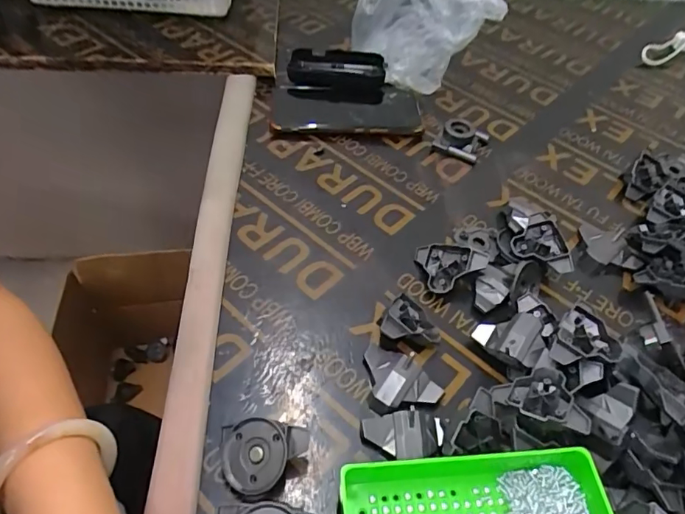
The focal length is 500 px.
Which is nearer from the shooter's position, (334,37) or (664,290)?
(664,290)

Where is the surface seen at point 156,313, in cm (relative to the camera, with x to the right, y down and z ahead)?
(-38.7, 11.7, 104.3)

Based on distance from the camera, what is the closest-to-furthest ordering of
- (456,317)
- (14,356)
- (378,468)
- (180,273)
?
1. (378,468)
2. (14,356)
3. (456,317)
4. (180,273)

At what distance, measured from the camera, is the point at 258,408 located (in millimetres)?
336

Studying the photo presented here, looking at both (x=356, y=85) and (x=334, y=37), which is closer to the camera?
(x=356, y=85)

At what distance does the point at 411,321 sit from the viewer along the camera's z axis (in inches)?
14.77

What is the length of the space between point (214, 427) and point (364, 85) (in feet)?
1.302

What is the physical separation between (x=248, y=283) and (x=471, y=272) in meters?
0.178

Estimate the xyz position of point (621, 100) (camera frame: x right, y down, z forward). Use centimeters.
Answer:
(33.2, -18.7, 59.7)

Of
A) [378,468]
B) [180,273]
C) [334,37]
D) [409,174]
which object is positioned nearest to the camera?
[378,468]

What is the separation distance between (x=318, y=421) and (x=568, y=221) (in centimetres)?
29.9

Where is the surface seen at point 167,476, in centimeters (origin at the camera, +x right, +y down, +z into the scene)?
(-10.0, 12.6, 28.8)

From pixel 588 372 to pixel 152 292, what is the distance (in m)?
0.856

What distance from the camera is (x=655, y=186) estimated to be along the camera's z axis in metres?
0.493

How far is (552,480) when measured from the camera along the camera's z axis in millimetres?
300

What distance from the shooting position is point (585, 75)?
633mm

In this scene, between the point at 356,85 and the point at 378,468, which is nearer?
the point at 378,468

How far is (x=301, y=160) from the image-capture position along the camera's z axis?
0.493 meters

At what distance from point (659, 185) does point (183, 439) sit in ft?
1.592

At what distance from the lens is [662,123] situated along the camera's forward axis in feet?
1.902

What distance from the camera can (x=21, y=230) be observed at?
1.191 meters

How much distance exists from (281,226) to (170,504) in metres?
0.233

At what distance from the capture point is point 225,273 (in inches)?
15.93
